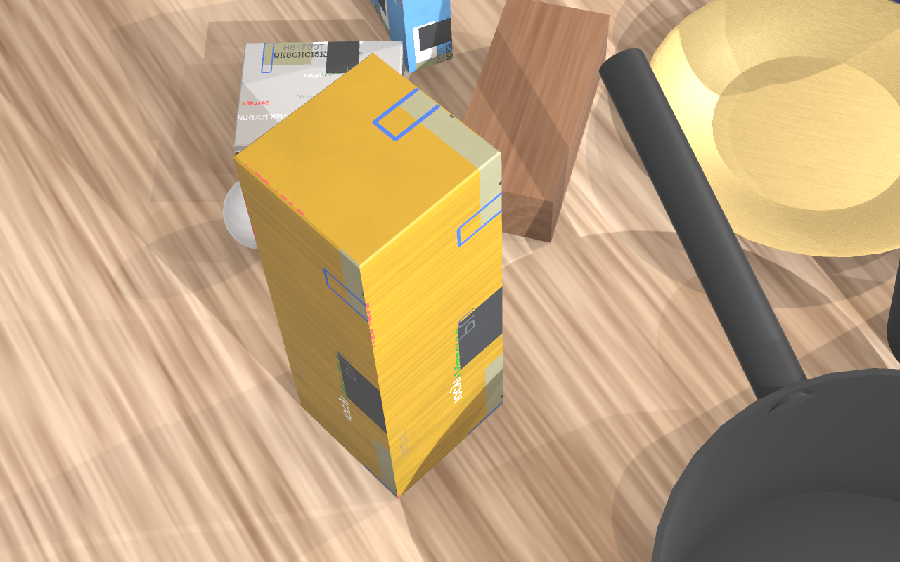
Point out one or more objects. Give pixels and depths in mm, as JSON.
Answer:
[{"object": "block", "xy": [538, 105], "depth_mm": 744}]

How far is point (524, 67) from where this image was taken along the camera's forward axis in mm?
759

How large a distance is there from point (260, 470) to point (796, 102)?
0.36 metres

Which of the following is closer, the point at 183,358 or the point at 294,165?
the point at 294,165

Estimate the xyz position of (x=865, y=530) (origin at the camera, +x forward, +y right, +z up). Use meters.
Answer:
(0.648, 0.192, -0.116)

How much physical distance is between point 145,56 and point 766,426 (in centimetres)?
43.7

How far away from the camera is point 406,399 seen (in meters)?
0.60

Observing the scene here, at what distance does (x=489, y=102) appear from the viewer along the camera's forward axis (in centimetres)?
74.6

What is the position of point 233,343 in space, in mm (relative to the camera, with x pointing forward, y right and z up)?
(717, -111, -32)

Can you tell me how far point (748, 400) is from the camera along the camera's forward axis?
27.17 inches

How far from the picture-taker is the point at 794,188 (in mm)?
751

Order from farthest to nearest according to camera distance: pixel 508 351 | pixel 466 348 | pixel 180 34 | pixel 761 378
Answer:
1. pixel 180 34
2. pixel 508 351
3. pixel 466 348
4. pixel 761 378

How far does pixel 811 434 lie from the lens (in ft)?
1.99

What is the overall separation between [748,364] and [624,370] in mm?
131

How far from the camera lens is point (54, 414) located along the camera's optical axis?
27.53 inches

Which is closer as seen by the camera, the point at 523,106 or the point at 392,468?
the point at 392,468

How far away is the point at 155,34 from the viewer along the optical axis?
83.1 centimetres

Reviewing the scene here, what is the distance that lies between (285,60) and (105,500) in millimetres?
263
